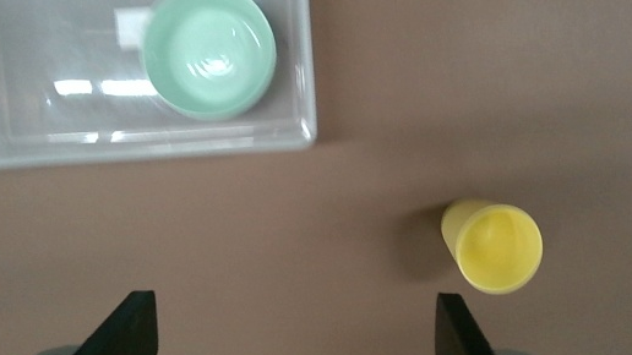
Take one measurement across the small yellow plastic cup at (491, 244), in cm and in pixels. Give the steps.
True size ≈ 8.2 cm
Opposite edges: (491, 202), (491, 293)
Apparent size = 293 - 202 = 91 px
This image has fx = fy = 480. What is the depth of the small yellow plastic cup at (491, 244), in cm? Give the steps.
Distance from the camera = focal length * true size / apparent size = 480 * 8.2 / 91 = 43.3 cm
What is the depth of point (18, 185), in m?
0.471
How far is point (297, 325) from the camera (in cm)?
49.6
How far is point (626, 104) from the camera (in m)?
0.490
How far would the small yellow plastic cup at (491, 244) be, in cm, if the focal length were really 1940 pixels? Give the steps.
Distance from the camera = focal length * true size / apparent size = 1940 * 8.2 / 91 = 174.8 cm
